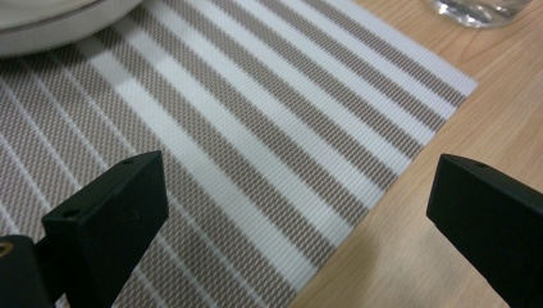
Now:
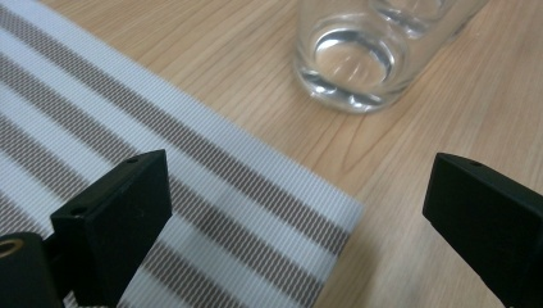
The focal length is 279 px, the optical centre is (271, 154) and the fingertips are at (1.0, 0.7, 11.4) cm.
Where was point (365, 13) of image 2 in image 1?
out of view
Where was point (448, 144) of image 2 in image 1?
out of view
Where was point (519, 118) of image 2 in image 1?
out of view
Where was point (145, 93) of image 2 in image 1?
out of view
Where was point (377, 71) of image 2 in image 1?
out of view
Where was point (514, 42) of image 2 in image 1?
out of view
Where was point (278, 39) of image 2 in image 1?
out of view
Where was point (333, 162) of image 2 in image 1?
[454, 54]
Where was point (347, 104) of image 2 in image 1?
[464, 19]
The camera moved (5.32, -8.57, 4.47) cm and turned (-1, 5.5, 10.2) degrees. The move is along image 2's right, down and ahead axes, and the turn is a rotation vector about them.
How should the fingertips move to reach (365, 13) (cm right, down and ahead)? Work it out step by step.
Match in image 1: out of view, so can't triangulate
Depth by eye ≈ 16.6 cm
Right of the camera = (x − centre x) × depth / focal length = (365 − 271) × 16.6 / 279 = 5.6 cm
Down from the camera = (y − centre y) × depth / focal length = (13 − 154) × 16.6 / 279 = -8.4 cm
From the fingertips = (right, down, depth) − fingertips = (5.6, -8.4, 16.6) − (1.0, 0.7, 11.4) = (4.6, -9.1, 5.2) cm
Is that point where the fingertips would close? no
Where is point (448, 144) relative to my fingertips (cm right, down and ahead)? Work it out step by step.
Match in image 1: out of view, so can't triangulate
Depth by eye ≈ 14.2 cm
Right of the camera = (x − centre x) × depth / focal length = (448 − 271) × 14.2 / 279 = 9.0 cm
Down from the camera = (y − centre y) × depth / focal length = (144 − 154) × 14.2 / 279 = -0.5 cm
From the fingertips = (right, down, depth) − fingertips = (9.0, -0.5, 14.2) − (1.0, 0.7, 11.4) = (8.0, -1.2, 2.8) cm
Is that point where the fingertips would close? no
